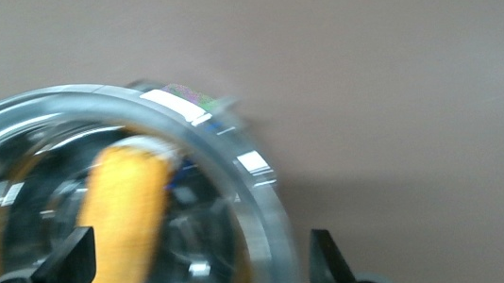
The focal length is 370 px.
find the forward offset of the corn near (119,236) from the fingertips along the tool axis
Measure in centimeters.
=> That'd be 8.1 cm.
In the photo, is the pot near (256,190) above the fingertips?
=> Yes.
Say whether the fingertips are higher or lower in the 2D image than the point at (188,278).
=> In the 2D image, the fingertips appear higher than the point at (188,278).
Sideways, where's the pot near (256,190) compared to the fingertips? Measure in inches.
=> Maybe 1.0 in to the right.
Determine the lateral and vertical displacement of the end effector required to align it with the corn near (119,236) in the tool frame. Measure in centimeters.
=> It's 6.4 cm to the left and 3.9 cm down.
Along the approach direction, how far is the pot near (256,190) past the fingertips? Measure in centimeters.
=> Roughly 3.5 cm ahead of the tips.
